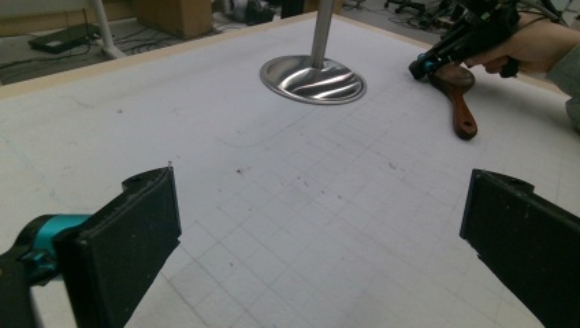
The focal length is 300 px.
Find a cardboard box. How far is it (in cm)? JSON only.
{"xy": [182, 17], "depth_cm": 201.8}
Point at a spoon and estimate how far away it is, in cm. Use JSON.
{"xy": [452, 78], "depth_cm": 42.5}
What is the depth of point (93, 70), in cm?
37.3
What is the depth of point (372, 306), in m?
0.18
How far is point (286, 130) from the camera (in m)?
0.32
